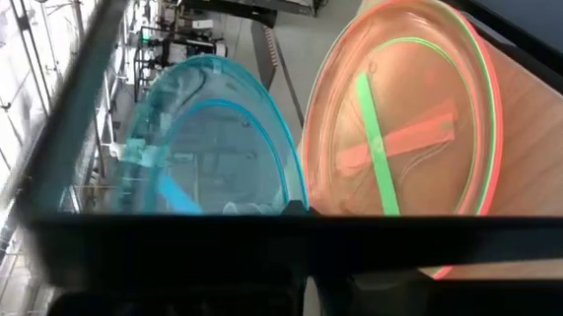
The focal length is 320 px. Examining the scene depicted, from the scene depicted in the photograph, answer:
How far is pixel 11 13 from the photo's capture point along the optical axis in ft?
10.66

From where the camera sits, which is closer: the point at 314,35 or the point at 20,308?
the point at 314,35

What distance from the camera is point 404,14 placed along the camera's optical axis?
18.2 centimetres

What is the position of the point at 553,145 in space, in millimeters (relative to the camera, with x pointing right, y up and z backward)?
(93, 4, -112)

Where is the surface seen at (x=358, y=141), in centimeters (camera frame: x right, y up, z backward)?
(5.1, 1.1, -21.6)

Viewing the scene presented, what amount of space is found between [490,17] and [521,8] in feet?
0.05

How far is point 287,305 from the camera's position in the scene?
3.6cm

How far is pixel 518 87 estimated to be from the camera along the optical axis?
0.12 m

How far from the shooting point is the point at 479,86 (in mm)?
137

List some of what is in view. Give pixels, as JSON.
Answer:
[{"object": "teal plate", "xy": [211, 148]}]

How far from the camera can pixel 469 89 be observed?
0.466 ft

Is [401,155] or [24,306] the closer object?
[401,155]

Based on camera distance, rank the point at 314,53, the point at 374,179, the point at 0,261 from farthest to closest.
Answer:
the point at 0,261 → the point at 314,53 → the point at 374,179

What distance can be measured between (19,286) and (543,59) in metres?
4.54

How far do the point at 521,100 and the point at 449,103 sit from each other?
32 mm

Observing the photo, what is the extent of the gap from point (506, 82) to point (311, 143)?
154 millimetres

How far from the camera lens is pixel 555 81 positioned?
0.394 ft

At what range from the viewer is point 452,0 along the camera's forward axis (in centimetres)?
19.9
